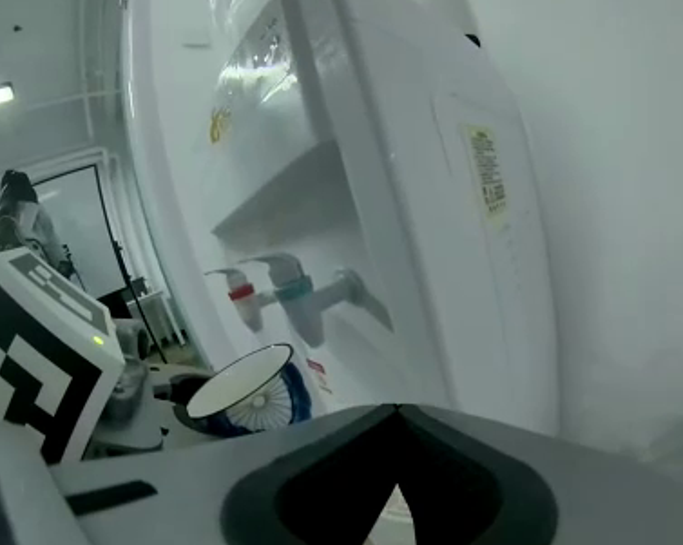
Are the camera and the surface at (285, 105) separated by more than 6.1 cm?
yep
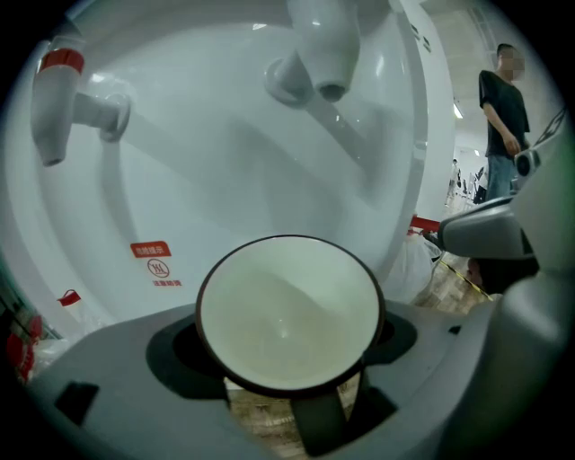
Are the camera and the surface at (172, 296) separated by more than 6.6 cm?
yep
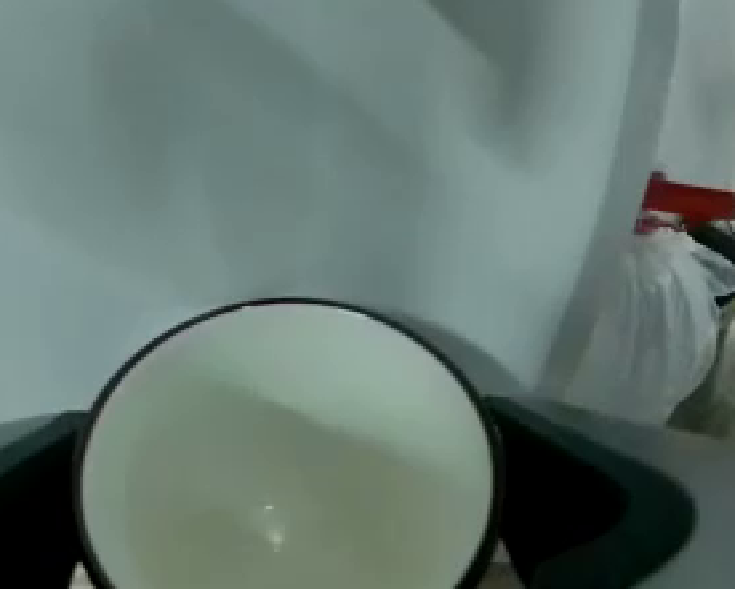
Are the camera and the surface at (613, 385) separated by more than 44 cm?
nope
